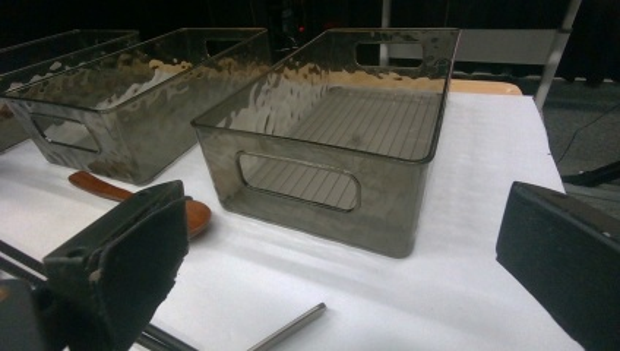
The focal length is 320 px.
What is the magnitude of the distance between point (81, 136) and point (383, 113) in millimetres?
323

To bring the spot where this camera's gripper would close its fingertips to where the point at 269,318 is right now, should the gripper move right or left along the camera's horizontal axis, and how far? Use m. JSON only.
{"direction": "left", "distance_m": 0.031}

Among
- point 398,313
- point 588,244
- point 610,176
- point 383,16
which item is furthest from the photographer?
point 383,16

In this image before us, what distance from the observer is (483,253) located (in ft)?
0.65

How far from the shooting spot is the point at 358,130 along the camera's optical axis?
1.088ft

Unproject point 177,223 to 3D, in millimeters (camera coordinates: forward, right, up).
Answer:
(83, -34, -13)

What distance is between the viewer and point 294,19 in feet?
6.28

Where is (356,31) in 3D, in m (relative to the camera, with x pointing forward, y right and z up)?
(0.384, 0.056, 0.174)

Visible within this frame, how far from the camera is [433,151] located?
0.16 m

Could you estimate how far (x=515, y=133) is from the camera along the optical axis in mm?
306

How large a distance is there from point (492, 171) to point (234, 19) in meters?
1.80

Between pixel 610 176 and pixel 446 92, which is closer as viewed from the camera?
pixel 446 92

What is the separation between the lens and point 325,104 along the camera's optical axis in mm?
390

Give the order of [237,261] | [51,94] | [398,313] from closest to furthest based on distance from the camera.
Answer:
[398,313], [237,261], [51,94]

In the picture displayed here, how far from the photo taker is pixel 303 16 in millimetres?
1954

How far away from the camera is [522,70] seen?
1.75 meters

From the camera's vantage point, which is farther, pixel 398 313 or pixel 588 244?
pixel 398 313

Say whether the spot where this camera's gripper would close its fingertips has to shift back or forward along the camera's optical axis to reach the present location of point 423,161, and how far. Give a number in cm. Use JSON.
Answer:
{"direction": "forward", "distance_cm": 4.3}

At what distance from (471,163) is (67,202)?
35.6 cm

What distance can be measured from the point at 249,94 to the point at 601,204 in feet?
4.29

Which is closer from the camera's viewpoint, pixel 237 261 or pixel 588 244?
pixel 588 244

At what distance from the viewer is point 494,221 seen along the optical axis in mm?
220

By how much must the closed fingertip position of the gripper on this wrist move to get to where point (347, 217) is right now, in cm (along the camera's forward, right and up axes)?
(8.5, 1.5, -1.9)

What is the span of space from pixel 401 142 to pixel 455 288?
15.9 cm

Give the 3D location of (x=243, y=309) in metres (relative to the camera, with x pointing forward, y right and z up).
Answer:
(0.182, -0.038, -0.077)

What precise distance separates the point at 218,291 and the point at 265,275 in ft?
0.10

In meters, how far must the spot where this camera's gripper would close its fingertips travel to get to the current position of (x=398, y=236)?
0.09
